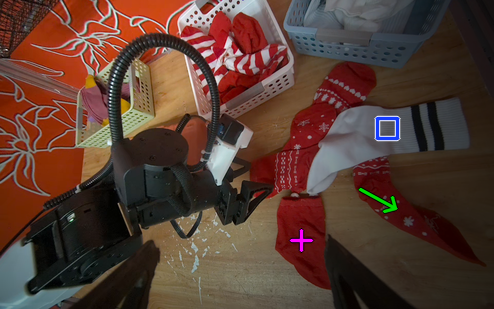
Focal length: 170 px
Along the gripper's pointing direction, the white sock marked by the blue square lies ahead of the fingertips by 20.6 centimeters.
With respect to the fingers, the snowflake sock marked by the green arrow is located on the right.
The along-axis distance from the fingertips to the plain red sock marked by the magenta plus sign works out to 14.7 centimeters.
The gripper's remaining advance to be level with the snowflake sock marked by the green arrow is 11.7 centimeters.
